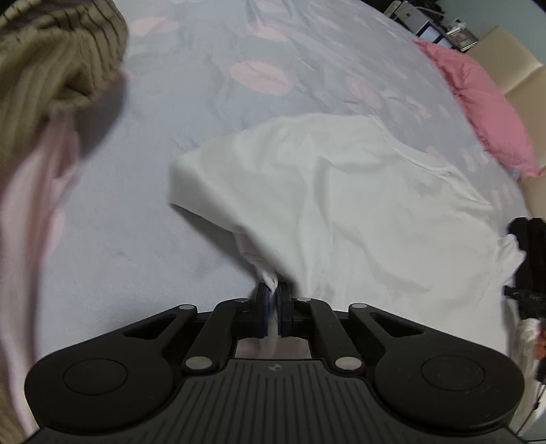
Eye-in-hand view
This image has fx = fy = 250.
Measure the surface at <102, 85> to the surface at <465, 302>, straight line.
About 47.3cm.
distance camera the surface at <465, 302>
I'd say 27.7cm.
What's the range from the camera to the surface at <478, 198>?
Depth: 37.5cm.
